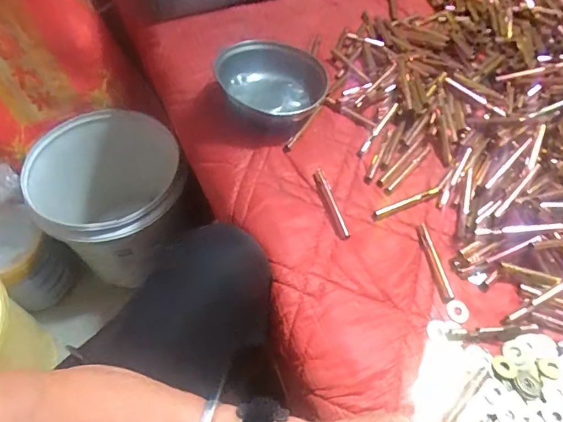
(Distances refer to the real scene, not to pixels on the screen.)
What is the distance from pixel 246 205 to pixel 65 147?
569mm

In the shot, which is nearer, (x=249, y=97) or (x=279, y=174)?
(x=279, y=174)

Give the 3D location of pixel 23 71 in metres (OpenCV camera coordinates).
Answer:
(-0.448, -0.242, 0.700)

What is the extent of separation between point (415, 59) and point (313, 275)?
0.374 m

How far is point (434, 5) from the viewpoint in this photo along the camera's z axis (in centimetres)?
67.9

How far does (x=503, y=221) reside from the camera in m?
0.432

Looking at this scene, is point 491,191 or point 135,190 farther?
point 135,190

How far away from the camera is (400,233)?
445 millimetres

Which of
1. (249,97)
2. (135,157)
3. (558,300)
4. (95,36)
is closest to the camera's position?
(558,300)

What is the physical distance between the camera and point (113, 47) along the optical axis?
0.808m

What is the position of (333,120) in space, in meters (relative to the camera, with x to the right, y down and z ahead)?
(0.067, -0.118, 0.524)

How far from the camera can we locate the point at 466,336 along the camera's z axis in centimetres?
38.1

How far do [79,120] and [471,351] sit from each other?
75.5 centimetres

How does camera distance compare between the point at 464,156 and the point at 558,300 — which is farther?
the point at 464,156

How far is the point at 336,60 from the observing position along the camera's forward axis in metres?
0.597

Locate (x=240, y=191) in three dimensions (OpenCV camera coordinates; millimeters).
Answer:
(-47, -22, 463)

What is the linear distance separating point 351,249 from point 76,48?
65.0 centimetres

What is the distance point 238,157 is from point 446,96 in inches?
11.27

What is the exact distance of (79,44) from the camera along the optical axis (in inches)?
29.36

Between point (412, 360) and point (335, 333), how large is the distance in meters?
0.073

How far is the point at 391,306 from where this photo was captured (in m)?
0.395

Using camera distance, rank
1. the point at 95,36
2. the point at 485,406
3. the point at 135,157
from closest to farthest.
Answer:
the point at 485,406 → the point at 95,36 → the point at 135,157

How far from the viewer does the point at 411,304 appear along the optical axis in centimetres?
40.0
